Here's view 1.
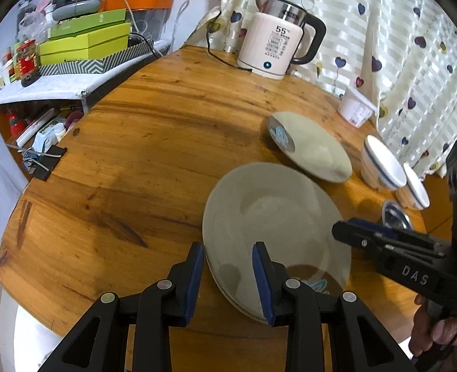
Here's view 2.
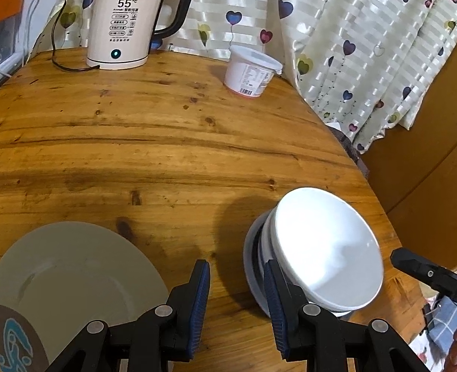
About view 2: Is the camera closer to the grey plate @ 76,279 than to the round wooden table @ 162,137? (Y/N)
Y

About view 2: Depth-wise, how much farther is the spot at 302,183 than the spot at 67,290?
19.6 centimetres

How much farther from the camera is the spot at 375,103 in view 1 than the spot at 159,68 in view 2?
8.4 centimetres

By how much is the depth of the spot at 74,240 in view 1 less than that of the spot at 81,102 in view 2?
17.0 centimetres

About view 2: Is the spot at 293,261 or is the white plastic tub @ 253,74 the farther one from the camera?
the white plastic tub @ 253,74

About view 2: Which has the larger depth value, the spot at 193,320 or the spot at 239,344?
the spot at 239,344

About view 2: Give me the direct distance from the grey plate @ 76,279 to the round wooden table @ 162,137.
20.5 centimetres

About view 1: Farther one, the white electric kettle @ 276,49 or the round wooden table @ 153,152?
the white electric kettle

